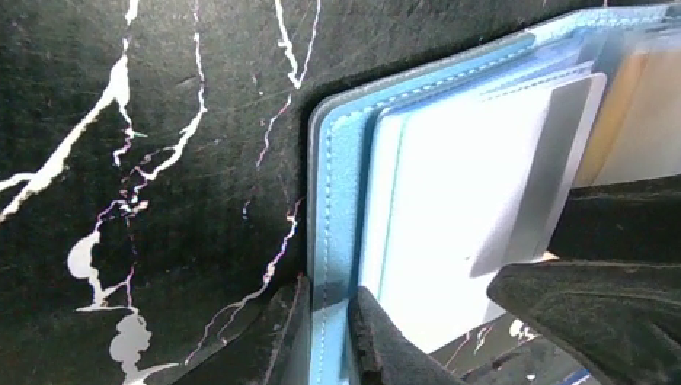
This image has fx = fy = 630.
Between the spot at pixel <3, 127> and the spot at pixel <489, 160>, which is nearer the lens? the spot at pixel <3, 127>
Is the gap between the camera and the spot at pixel <253, 362> smaller than 4 cm? no
Measure the spot at pixel <396, 80> to the spot at pixel <489, 160>, straight line. approximately 3.6 cm
Quick one: depth of the spot at pixel <218, 256>? approximately 12.6 cm
